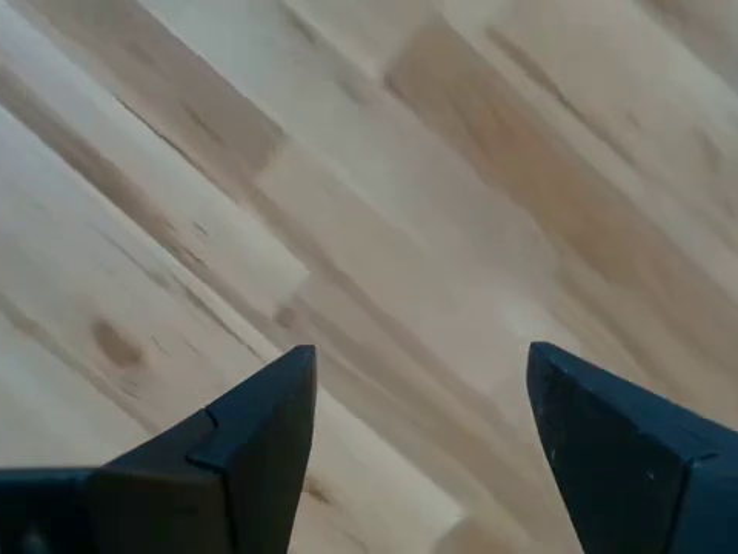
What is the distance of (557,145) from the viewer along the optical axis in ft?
0.711

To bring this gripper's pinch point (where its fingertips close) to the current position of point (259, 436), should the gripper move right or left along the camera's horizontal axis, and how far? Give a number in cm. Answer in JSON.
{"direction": "left", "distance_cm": 2.8}

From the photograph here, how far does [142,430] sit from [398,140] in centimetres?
21.5

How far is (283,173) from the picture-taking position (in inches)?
9.56

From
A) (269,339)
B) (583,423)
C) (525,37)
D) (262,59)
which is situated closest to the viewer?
(583,423)

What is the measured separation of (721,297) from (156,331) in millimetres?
277

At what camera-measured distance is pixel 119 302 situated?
0.898 ft

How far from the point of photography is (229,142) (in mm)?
245

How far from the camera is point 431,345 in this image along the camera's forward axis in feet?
0.802

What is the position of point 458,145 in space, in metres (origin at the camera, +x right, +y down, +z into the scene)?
(0.041, -0.059, 0.225)

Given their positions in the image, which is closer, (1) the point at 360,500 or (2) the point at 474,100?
(2) the point at 474,100

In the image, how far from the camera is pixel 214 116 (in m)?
0.244

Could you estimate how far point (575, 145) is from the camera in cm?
21.5

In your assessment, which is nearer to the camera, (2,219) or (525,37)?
(525,37)

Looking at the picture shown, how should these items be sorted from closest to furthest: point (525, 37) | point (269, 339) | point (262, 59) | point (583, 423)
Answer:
1. point (583, 423)
2. point (525, 37)
3. point (262, 59)
4. point (269, 339)

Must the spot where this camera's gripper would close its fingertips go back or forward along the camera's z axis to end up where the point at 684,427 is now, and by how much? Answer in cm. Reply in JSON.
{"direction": "back", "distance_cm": 4.2}

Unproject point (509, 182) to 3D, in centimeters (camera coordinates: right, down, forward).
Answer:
(6.3, -4.2, 22.3)

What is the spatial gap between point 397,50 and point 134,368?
0.216m

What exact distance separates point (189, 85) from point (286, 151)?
58 mm

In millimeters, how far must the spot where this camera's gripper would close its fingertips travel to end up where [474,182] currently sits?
137

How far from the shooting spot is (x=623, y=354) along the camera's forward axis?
0.747 feet

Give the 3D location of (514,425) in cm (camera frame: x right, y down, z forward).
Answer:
(7.2, 7.3, 24.4)

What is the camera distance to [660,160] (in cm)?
21.0

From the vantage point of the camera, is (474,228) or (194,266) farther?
(194,266)

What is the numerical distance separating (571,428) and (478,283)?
15.2 centimetres

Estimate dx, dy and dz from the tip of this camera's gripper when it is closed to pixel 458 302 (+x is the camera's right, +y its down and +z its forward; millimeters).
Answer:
(30, -7, 129)

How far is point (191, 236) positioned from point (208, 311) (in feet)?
0.131
